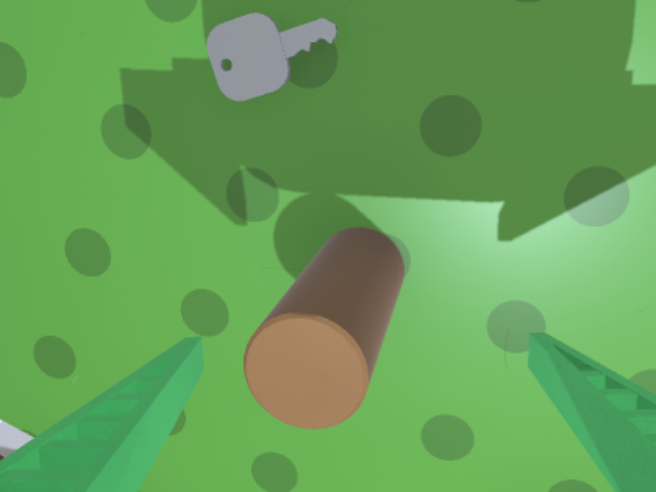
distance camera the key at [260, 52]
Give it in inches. ~8.3 inches.
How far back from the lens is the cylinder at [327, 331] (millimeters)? ~150 millimeters.
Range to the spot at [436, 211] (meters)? ~0.217 meters.
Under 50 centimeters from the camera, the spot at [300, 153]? Yes.
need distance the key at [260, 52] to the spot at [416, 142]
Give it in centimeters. ~5.8 centimeters.
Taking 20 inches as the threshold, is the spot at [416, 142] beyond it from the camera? No.
